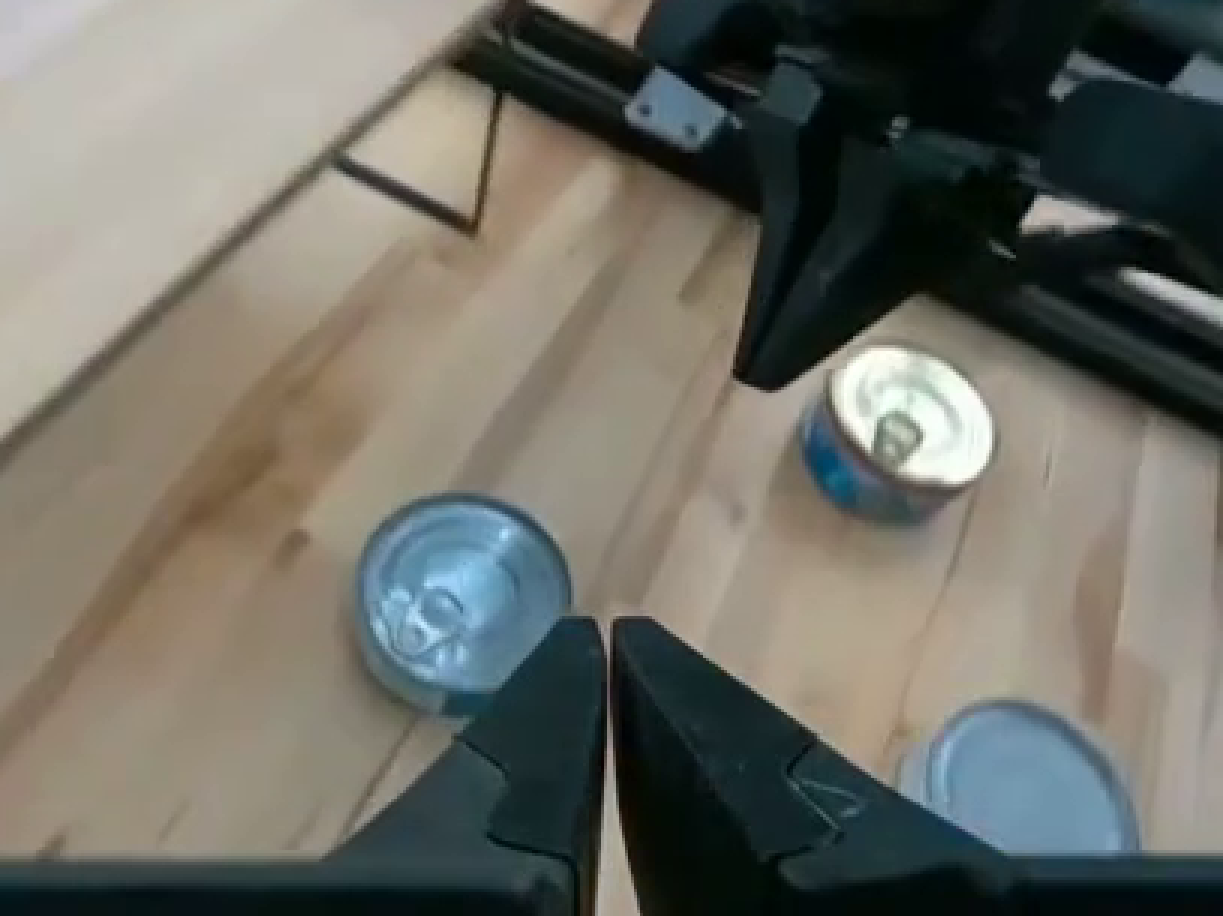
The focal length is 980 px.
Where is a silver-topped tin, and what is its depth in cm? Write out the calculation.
Position in the image: (1008, 773)
Endpoints: (939, 732), (1136, 842)
Size in pixels = sqrt((1136 - 939)^2 + (842 - 732)^2) = 226 px
Actual size ≈ 8.2 cm
Distance = focal length * actual size / size in pixels = 980 * 8.2 / 226 = 35.6 cm
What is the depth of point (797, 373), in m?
0.29
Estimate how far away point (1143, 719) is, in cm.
44.1
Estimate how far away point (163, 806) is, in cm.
34.7
